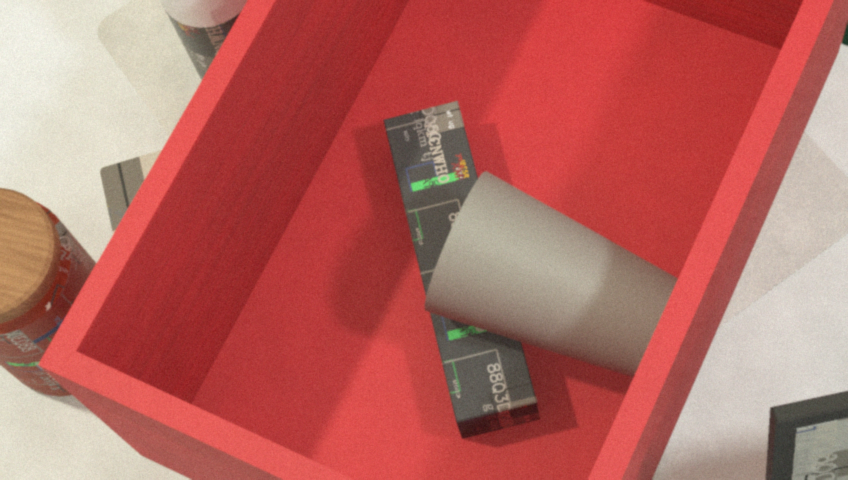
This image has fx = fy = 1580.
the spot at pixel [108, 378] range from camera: 71.1 centimeters
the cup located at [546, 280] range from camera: 77.6 centimeters
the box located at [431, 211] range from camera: 86.7 centimeters
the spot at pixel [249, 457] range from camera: 69.0 centimeters
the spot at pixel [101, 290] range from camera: 72.7 centimeters
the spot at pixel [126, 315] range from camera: 75.4 centimeters
